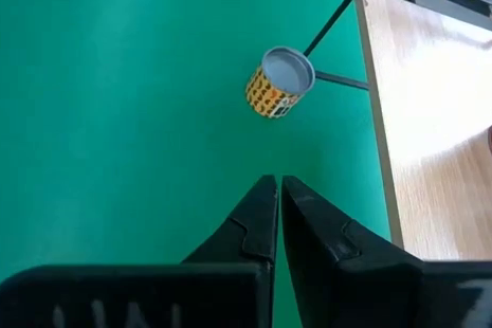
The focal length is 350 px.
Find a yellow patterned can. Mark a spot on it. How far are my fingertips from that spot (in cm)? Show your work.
Where the fingertips would meet: at (284, 194), depth ≈ 10.9 cm
Yellow patterned can: at (281, 79), depth ≈ 37.7 cm
Ahead = object depth − fingertip depth = 37.7 − 10.9 = 26.8 cm
Right of the fingertips ≈ 2.3 cm
Down from the fingertips ≈ -8.0 cm
Total distance = √(ahead² + right² + down²) = √(26.8² + 2.3² + (-8.0)²) = 28.1 cm
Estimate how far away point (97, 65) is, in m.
0.37
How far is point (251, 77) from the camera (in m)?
0.41
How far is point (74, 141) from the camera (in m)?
0.33
